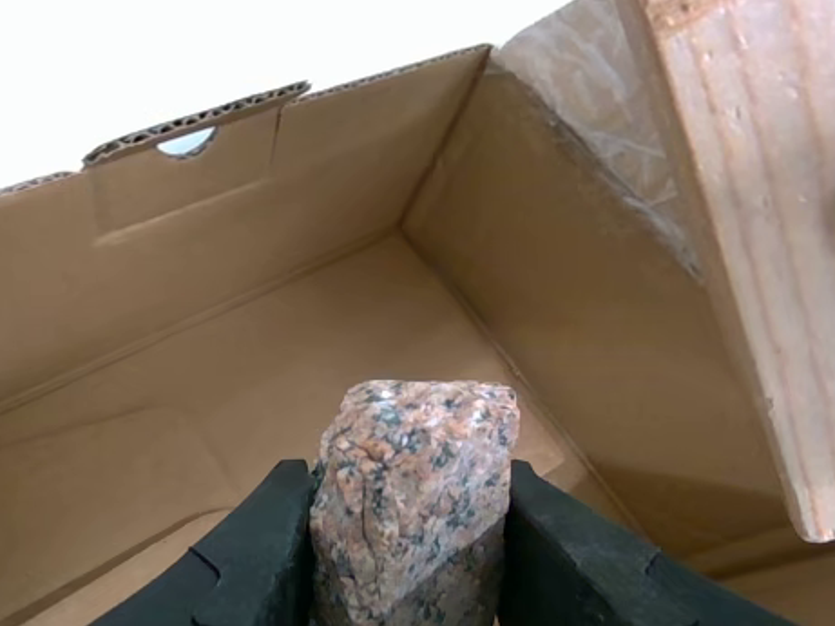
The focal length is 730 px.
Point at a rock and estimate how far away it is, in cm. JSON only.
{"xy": [410, 505], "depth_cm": 8.4}
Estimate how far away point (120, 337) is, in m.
0.263
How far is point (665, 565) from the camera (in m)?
0.072
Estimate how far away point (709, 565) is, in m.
0.273
